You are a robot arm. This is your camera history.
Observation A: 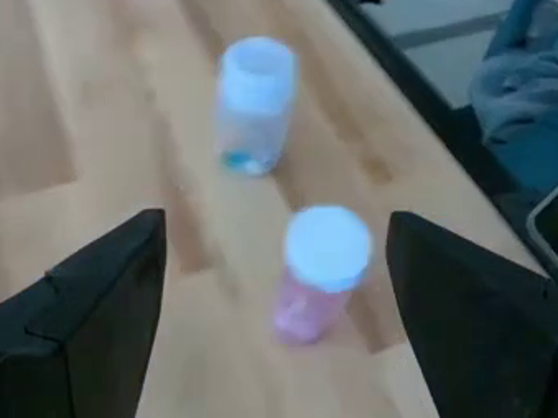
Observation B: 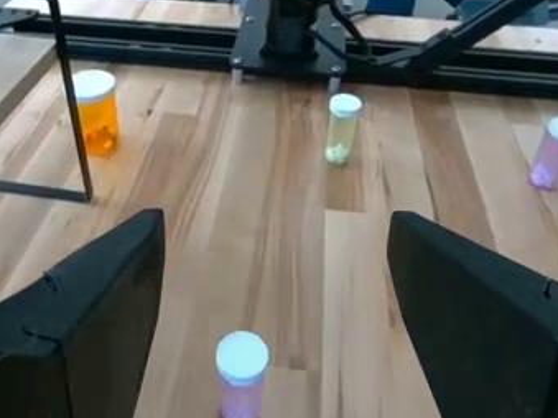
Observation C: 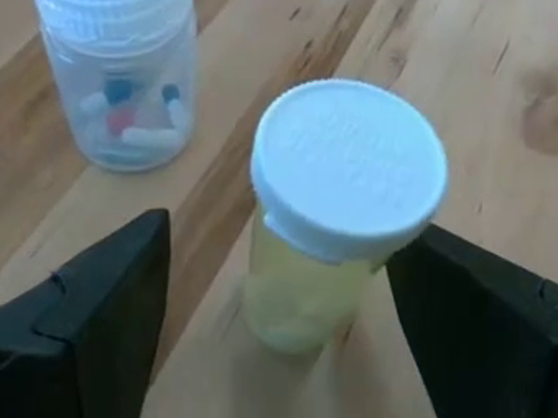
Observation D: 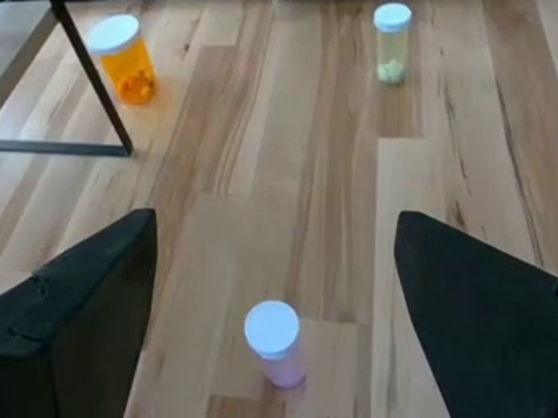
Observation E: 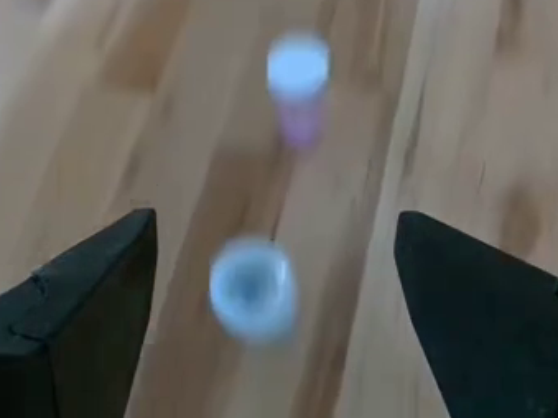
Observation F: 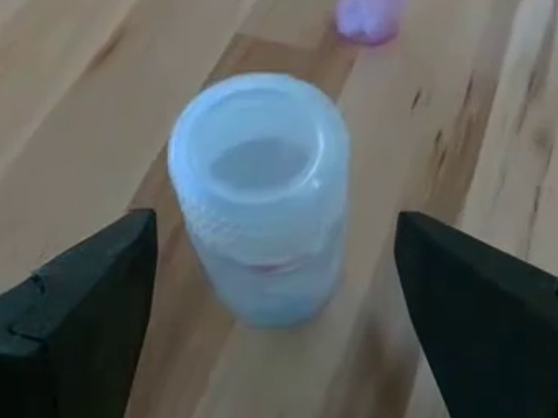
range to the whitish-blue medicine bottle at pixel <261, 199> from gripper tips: 2.7 cm
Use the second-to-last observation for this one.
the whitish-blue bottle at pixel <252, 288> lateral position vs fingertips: 0.6 cm to the left
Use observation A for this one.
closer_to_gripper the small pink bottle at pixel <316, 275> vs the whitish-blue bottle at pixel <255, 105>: the small pink bottle
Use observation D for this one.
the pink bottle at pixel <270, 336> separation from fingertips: 15.7 cm
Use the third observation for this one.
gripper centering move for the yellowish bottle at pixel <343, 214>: 0.3 cm to the right and 2.5 cm up
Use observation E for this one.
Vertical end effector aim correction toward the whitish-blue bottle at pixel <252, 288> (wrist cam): down
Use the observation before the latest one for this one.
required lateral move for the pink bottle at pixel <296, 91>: right
